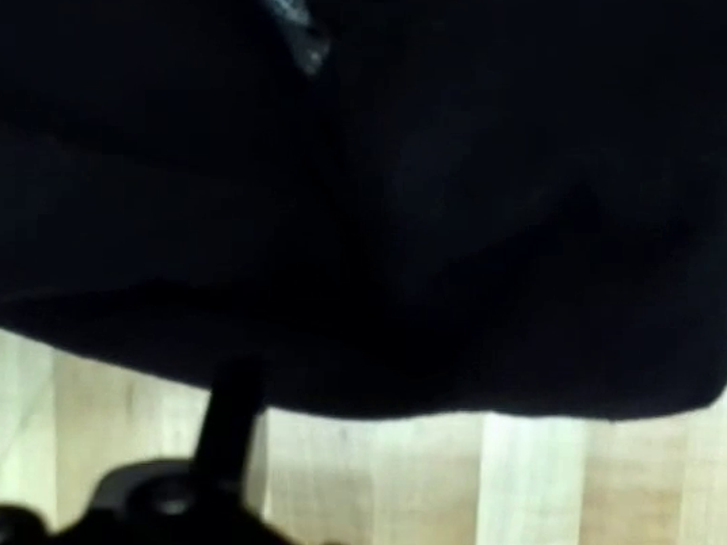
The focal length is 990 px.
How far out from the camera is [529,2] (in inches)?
7.02

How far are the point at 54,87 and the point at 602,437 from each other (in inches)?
6.11

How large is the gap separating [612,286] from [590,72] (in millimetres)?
39

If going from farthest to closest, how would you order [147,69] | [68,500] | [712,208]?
[68,500] → [147,69] → [712,208]

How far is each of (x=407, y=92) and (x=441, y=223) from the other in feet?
0.08

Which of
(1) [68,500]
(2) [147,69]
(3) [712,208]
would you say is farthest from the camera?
(1) [68,500]

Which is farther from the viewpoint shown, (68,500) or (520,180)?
(68,500)

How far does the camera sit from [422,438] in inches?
9.88

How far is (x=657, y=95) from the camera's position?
17.9 centimetres

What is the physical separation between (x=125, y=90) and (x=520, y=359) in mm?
97

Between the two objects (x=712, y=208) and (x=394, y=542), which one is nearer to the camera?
(x=712, y=208)

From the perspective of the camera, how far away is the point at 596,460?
0.25 m

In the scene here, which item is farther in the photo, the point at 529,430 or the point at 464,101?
the point at 529,430

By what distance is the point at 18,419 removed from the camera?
241mm

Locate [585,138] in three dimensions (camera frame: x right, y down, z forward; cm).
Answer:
(4.0, -2.4, 18.1)

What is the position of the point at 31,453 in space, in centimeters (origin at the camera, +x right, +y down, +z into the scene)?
(-8.1, 4.4, 24.3)

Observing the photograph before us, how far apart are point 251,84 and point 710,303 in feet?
0.33

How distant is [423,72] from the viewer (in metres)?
0.18

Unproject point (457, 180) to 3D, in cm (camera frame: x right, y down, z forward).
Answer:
(1.7, -1.7, 18.3)

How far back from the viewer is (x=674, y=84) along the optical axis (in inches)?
7.04

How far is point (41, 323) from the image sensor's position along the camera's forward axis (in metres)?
0.20

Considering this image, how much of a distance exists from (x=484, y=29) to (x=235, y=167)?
0.198ft

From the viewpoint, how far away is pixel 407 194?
0.18 metres
